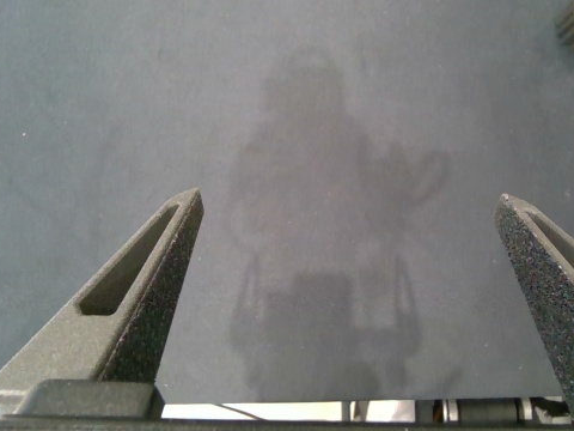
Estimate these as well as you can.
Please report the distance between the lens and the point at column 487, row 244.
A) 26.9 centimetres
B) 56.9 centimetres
A)
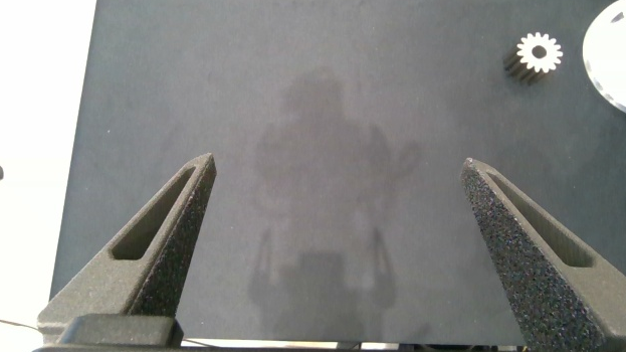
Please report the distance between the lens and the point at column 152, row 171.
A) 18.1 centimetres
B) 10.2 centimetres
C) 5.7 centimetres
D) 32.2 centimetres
D)
